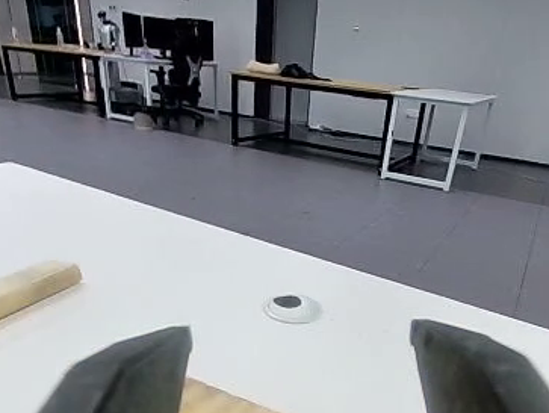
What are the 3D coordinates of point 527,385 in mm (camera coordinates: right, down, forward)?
(36, 25, 60)

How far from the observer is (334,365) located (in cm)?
32.9

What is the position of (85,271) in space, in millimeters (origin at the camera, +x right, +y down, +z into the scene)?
(-184, 65, 466)

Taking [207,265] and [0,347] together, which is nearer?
[0,347]

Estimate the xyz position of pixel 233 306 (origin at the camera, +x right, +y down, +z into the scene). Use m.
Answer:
(-0.037, 0.089, 0.405)

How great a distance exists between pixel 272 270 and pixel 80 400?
410 millimetres

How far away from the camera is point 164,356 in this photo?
85 millimetres

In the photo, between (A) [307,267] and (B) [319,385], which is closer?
(B) [319,385]

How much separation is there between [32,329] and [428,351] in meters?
0.366

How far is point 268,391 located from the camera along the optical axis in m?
0.302

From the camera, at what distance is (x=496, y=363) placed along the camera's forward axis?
0.065 m

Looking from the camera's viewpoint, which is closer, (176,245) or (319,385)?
(319,385)

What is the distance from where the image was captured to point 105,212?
2.013 ft

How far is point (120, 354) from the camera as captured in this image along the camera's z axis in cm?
7.7

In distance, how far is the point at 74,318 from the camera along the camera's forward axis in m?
0.386

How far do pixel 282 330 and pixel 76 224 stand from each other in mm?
326

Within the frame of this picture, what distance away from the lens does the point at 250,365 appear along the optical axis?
32.8cm

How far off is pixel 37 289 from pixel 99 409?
1.288 ft

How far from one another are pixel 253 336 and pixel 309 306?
0.215 feet

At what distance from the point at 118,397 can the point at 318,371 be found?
0.910 ft

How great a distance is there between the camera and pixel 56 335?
365 mm
